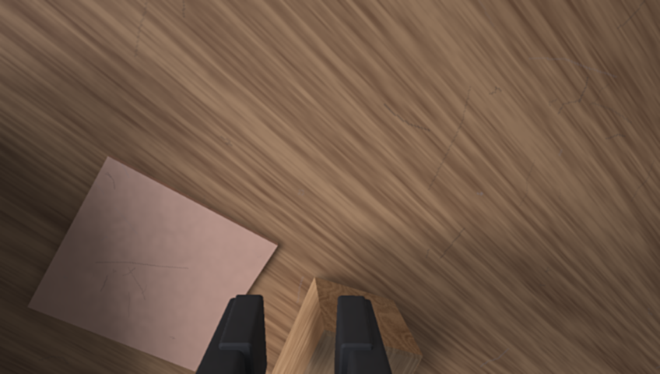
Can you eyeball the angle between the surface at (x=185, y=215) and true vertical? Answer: about 90°
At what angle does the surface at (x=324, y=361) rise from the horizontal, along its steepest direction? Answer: about 0°
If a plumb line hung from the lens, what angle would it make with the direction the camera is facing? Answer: about 18°
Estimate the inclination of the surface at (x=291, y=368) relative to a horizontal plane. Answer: about 90°
